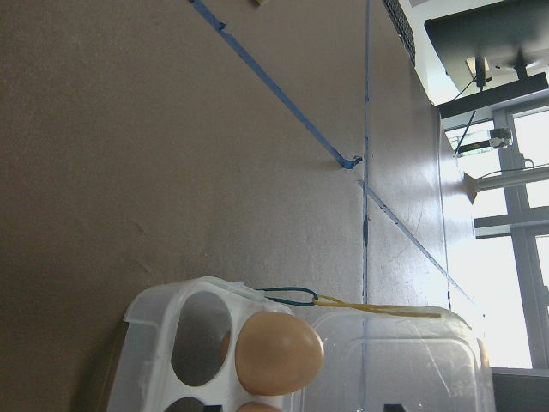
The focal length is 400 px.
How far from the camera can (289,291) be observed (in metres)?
0.313

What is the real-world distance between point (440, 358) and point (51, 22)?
0.848 ft

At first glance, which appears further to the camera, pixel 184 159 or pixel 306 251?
pixel 306 251

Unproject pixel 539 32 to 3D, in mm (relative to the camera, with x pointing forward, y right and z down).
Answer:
(822, 548, -366)

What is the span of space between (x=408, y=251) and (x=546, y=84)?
0.635 metres

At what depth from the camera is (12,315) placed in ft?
0.497

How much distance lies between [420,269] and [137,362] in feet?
1.801

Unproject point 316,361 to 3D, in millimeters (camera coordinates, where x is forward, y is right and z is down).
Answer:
(210, 22, 81)

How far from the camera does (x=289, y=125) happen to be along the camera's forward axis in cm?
35.5

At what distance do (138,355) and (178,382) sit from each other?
0.069 feet

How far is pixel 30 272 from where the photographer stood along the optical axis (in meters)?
0.159

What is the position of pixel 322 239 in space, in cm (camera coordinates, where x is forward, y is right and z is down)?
(37.3, 4.5, 2.9)

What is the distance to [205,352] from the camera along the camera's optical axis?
226 millimetres

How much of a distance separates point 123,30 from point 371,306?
0.205 meters

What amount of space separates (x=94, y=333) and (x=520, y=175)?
4.035 feet

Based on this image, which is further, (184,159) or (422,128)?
(422,128)

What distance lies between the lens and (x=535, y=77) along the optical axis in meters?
0.920

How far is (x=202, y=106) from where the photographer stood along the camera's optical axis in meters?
0.262

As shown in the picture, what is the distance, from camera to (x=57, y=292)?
167 millimetres

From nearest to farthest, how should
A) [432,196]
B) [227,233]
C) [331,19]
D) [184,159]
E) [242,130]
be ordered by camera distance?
[184,159] → [227,233] → [242,130] → [331,19] → [432,196]

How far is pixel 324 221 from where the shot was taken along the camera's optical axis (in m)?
0.383

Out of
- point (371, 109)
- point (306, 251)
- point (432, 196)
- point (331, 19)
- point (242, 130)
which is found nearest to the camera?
point (242, 130)

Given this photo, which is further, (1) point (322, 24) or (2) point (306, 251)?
(1) point (322, 24)
